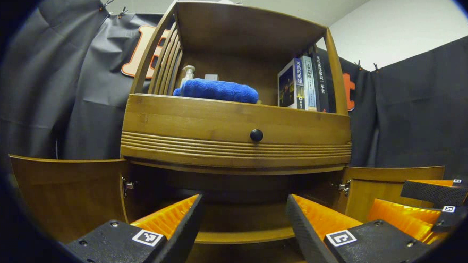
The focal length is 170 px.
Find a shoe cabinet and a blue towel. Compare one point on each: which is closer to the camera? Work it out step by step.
Shoe cabinet: at (236, 138), depth ≈ 32.1 cm
Blue towel: at (217, 90), depth ≈ 36.2 cm
Compare the depths: 32.1 < 36.2
Answer: shoe cabinet
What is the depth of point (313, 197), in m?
0.482
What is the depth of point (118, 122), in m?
0.549
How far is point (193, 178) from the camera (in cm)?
55.7
